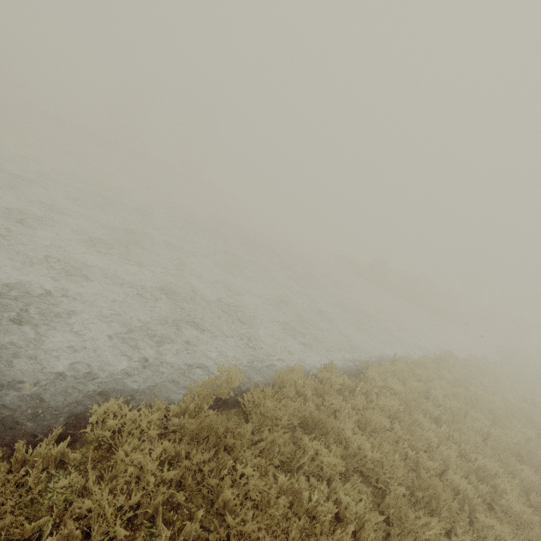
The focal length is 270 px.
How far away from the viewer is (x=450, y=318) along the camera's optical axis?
3103cm

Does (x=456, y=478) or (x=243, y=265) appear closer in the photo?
(x=456, y=478)

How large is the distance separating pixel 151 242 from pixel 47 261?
191 inches

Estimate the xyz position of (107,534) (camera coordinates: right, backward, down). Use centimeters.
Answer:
(-161, -271, 261)

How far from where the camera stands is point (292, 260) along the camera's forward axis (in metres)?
21.9

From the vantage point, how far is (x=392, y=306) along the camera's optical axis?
23281 millimetres

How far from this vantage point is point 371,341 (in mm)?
12246

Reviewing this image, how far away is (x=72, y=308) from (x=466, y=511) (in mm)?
8509

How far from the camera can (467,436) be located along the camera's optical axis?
7142 mm

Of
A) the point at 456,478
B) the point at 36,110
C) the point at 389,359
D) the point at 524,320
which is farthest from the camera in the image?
the point at 36,110

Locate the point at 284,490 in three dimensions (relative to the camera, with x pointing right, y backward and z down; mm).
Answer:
(200, -3836, 3086)

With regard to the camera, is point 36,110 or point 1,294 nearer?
point 1,294

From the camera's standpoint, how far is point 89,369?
462cm

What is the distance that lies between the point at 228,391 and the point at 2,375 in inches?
136

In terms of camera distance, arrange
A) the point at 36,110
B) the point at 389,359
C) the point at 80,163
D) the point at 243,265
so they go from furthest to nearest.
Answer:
the point at 36,110 → the point at 80,163 → the point at 243,265 → the point at 389,359

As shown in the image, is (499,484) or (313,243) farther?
(313,243)

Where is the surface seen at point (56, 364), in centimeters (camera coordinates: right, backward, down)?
(-347, -444, 152)

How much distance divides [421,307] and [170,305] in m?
28.8

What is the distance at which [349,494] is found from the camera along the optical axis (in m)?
4.06

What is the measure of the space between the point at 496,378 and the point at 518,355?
13.2 meters

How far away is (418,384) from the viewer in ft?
27.1
